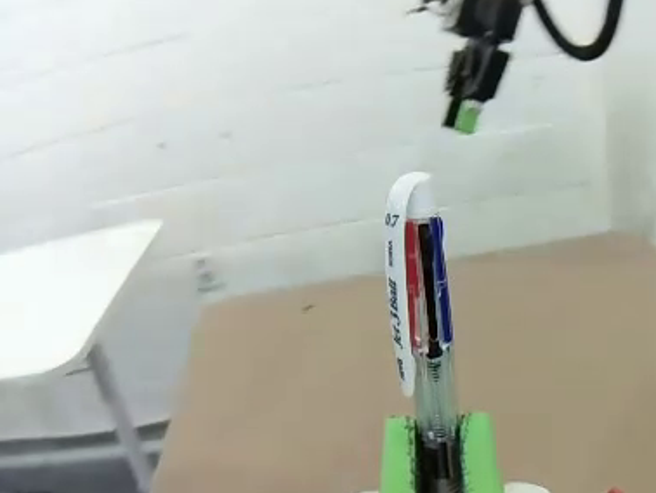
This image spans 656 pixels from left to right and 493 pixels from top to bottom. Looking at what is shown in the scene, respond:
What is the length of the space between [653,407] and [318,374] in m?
0.322

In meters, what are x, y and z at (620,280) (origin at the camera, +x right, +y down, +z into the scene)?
(0.340, 0.037, 0.678)

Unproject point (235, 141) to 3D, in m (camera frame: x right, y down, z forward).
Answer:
(-0.261, -0.290, 1.721)

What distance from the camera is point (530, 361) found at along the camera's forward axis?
0.567m

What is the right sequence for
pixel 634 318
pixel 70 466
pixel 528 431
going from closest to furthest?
pixel 528 431
pixel 634 318
pixel 70 466

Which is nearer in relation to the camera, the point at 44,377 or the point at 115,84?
the point at 44,377

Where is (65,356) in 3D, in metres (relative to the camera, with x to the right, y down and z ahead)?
(-0.341, 0.136, 0.754)

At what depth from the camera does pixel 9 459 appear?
2.079 metres

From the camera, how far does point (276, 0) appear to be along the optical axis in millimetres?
1582

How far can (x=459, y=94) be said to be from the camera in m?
0.708

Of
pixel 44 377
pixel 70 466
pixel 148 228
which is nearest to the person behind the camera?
pixel 44 377

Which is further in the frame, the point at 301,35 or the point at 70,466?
the point at 70,466

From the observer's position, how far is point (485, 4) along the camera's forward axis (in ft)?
2.206

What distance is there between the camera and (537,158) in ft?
5.686

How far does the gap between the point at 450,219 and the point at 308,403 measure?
1.304 metres

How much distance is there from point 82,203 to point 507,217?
1255 mm

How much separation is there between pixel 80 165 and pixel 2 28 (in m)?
0.476

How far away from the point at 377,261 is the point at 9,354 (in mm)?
1228

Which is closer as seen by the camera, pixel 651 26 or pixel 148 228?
pixel 148 228

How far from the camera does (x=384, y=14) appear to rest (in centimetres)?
159.8

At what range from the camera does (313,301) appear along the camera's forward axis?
77.4 cm

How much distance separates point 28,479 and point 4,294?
1271mm

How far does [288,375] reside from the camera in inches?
24.74
